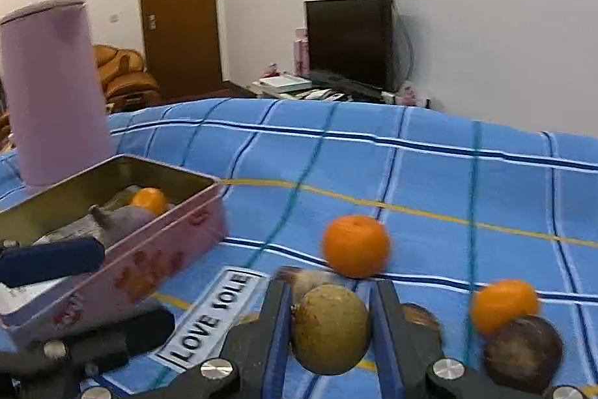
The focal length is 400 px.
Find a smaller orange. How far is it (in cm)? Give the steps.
Location: (356, 244)
Edge pixels: (321, 246), (389, 246)
Size in pixels = 389 − 321 = 68 px
Actual size ≈ 4.6 cm
Depth = focal length × actual size ÷ size in pixels = 400 × 4.6 ÷ 68 = 27.1 cm
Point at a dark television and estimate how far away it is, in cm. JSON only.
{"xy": [349, 32], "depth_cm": 192.8}
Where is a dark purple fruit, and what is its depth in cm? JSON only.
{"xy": [523, 353], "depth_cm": 16.4}
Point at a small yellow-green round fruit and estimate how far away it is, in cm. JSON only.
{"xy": [331, 317], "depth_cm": 10.8}
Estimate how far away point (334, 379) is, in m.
0.190
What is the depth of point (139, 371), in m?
0.189
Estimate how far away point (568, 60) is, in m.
1.103
